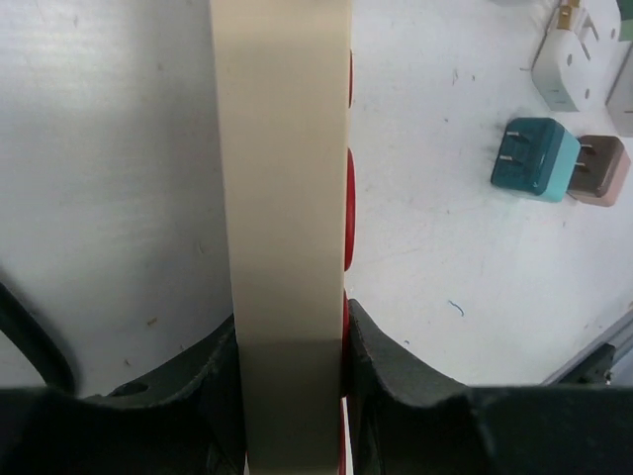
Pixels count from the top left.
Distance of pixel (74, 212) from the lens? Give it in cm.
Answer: 10.8 centimetres or so.
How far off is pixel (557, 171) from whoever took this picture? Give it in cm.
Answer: Around 21.4 centimetres.
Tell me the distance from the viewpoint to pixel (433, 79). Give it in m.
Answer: About 0.178 metres from the camera.
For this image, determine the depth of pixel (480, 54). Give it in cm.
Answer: It's roughly 19.2 centimetres from the lens.
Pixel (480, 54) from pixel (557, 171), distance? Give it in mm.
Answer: Approximately 79 millimetres.
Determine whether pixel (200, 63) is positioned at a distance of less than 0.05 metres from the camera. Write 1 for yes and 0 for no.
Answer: 0
